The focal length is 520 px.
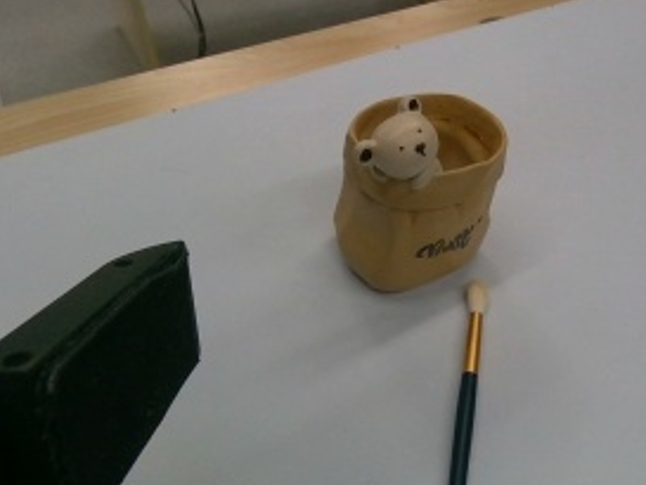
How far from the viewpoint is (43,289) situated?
286 mm

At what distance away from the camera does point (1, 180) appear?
347 mm

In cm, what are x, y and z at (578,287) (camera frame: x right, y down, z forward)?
(14.1, 2.5, 26.7)

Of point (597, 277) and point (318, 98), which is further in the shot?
point (318, 98)

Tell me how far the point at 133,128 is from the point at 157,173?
57 mm

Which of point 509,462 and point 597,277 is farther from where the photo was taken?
point 597,277

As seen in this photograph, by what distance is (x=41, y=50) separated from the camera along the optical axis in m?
1.933

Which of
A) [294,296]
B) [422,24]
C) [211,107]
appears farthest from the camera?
[422,24]

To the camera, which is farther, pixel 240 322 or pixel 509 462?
pixel 240 322

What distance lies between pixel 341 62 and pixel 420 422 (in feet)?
1.041

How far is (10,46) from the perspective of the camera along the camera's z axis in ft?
6.414

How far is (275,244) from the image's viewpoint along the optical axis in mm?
299

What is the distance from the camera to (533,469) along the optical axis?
0.671 feet

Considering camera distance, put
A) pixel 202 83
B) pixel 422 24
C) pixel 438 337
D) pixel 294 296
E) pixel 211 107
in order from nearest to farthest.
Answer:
pixel 438 337
pixel 294 296
pixel 211 107
pixel 202 83
pixel 422 24

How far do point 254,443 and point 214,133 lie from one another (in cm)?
22.6

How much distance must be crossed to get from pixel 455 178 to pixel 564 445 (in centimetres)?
12.7

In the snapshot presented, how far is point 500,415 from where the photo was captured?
0.222 meters

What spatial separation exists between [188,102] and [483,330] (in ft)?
1.011

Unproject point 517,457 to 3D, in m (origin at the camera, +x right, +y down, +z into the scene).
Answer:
(0.083, 0.092, 0.209)

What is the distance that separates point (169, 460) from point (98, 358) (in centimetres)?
17.2

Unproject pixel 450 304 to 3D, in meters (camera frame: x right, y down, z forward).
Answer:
(0.068, 0.033, 0.265)

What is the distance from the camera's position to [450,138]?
27.2 cm

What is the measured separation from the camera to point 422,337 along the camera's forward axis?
253mm
